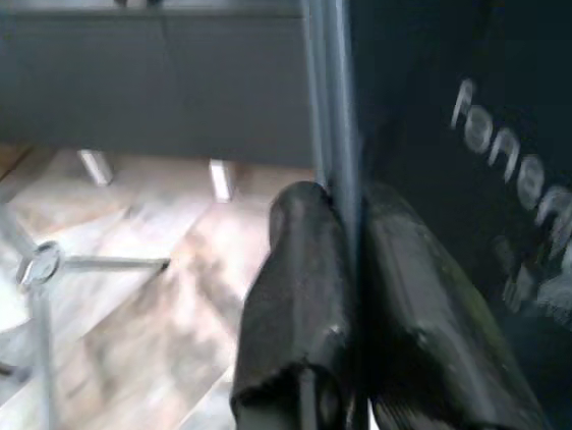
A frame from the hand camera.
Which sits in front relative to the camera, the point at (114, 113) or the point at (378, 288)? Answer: The point at (378, 288)
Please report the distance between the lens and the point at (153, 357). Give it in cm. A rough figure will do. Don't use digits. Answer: Eighty-four centimetres
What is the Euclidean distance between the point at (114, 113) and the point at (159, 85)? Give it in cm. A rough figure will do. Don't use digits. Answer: Fifteen centimetres
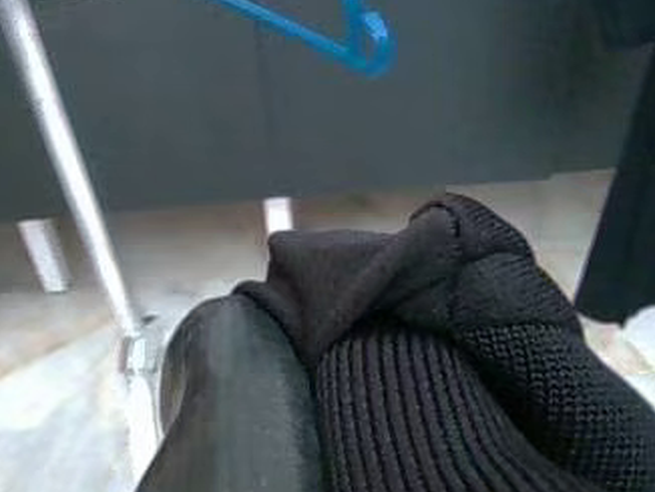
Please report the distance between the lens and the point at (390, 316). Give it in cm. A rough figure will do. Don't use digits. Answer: Eight centimetres
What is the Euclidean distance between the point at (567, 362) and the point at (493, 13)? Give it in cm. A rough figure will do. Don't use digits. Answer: Ninety-five centimetres
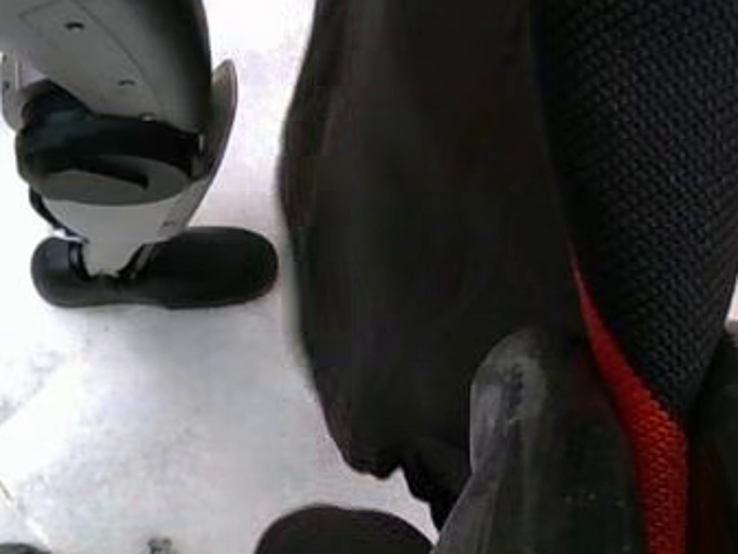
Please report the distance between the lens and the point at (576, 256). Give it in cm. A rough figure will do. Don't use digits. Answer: Seven centimetres
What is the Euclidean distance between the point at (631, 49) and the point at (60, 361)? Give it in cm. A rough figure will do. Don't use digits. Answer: Seventy-one centimetres
